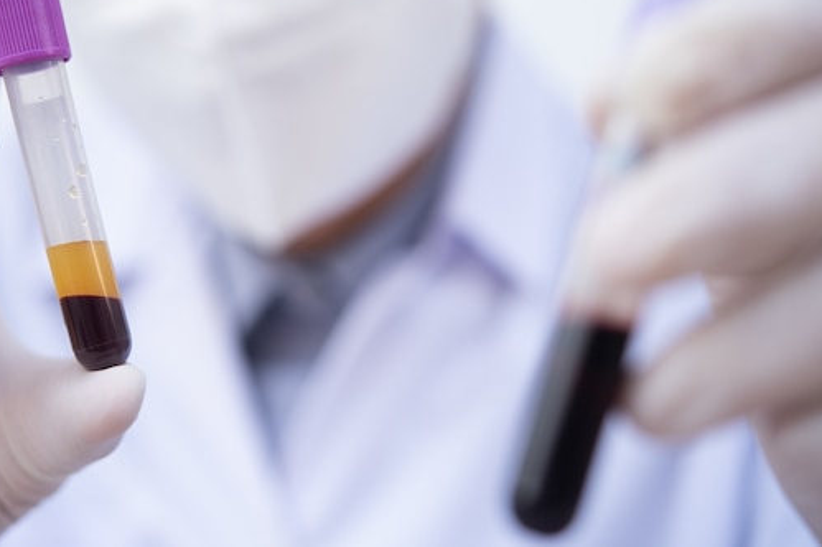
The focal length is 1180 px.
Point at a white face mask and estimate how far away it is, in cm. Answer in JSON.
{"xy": [279, 40], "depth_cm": 39.0}
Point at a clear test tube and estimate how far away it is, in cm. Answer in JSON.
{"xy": [55, 155], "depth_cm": 19.6}
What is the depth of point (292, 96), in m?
0.402
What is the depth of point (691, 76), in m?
0.289
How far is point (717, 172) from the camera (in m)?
0.283
